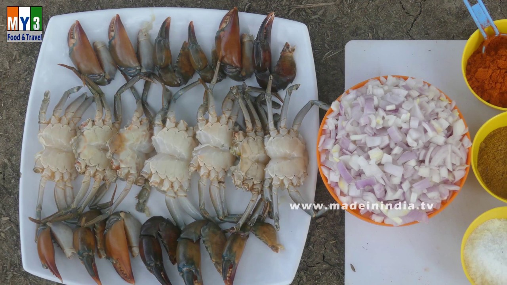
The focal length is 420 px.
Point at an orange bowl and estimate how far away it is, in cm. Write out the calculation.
Location: (368, 215)
Endpoints: (317, 148), (463, 183)
Apparent span = √((463 − 317)² + (183 − 148)²) = 150 px
Physical span ≈ 16.5 cm
Depth = focal length × physical span ÷ apparent span = 420 × 16.5 ÷ 150 = 46.2 cm
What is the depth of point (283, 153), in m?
0.503
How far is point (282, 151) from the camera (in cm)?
50.2
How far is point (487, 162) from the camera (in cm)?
47.3
